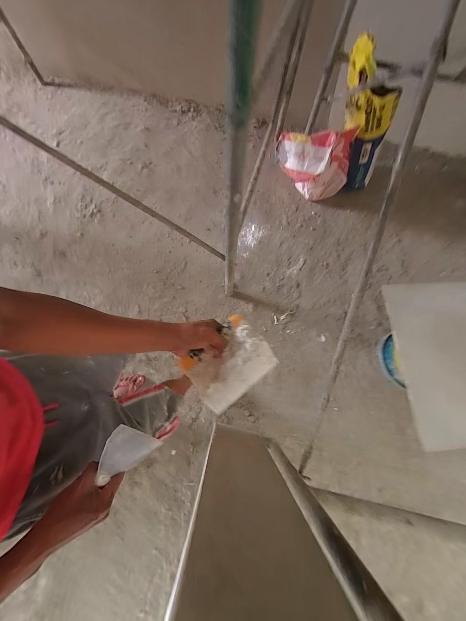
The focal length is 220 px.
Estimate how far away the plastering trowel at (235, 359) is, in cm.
38.7
